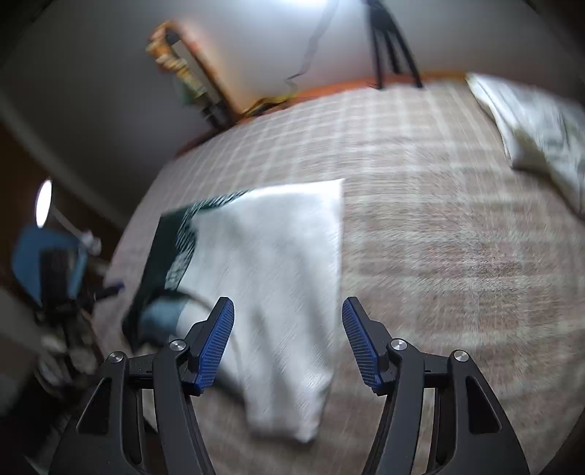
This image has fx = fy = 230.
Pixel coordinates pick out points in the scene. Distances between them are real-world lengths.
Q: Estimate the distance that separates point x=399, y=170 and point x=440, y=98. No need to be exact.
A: My estimate is 16 centimetres.
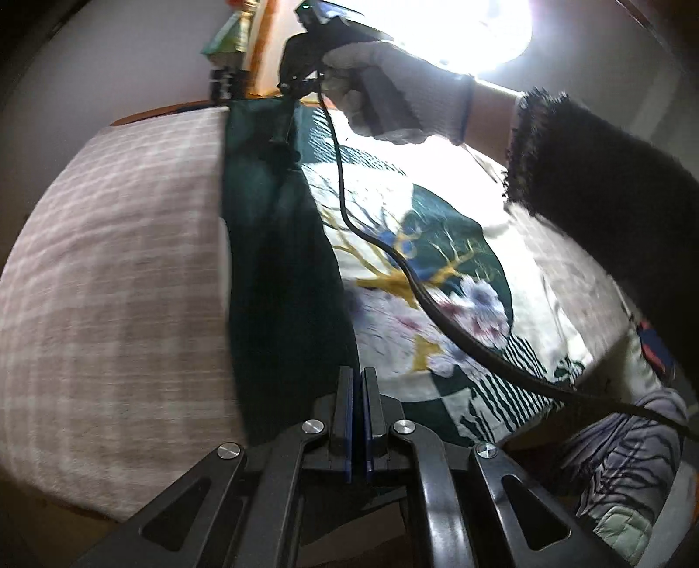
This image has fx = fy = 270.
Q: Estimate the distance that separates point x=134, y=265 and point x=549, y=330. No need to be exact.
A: My estimate is 39 centimetres.
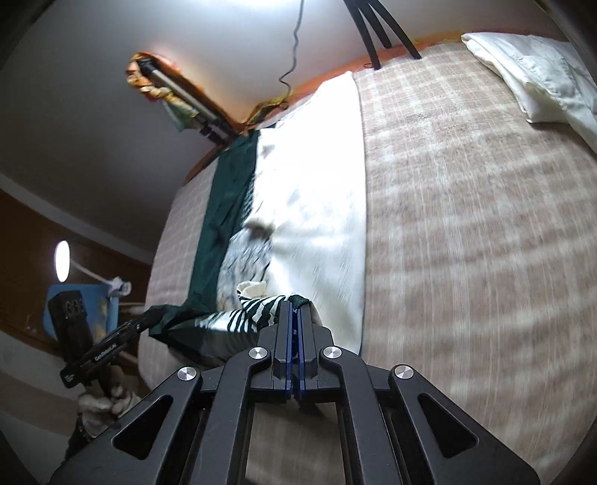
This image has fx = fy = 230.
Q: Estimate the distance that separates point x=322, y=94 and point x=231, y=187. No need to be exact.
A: My estimate is 23 centimetres.
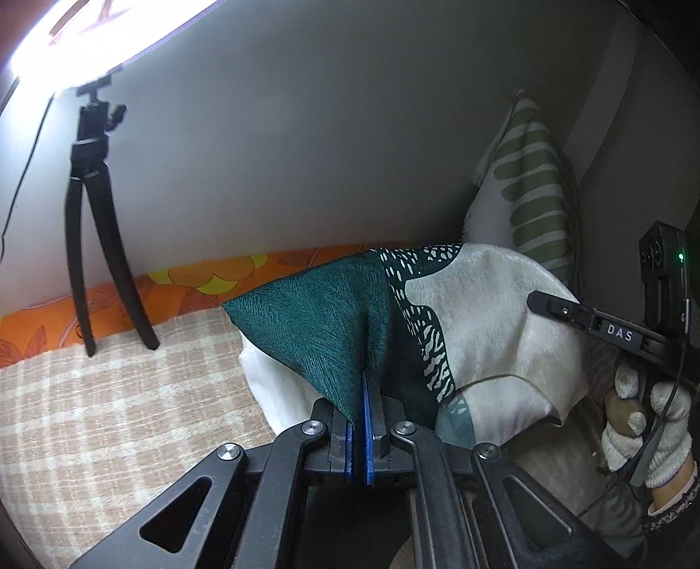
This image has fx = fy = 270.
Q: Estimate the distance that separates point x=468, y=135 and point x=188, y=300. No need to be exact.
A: My estimate is 42 centimetres.
